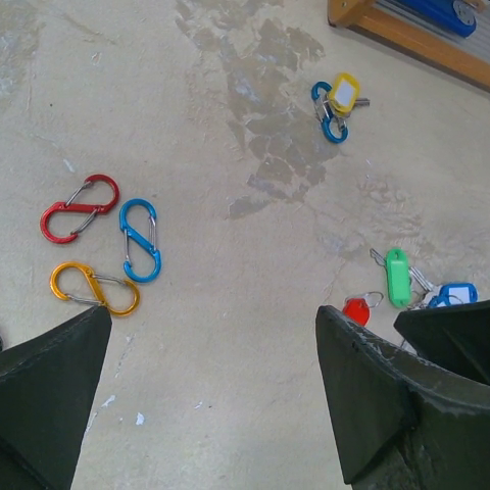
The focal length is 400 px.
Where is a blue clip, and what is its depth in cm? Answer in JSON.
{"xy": [145, 244], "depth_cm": 24.3}
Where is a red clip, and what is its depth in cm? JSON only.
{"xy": [63, 206], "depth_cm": 22.8}
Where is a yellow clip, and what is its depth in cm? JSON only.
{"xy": [55, 286], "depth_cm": 22.1}
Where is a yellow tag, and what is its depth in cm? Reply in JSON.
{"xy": [345, 91], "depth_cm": 32.1}
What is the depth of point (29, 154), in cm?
22.7
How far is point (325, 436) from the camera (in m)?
0.285
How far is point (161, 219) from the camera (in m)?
0.255
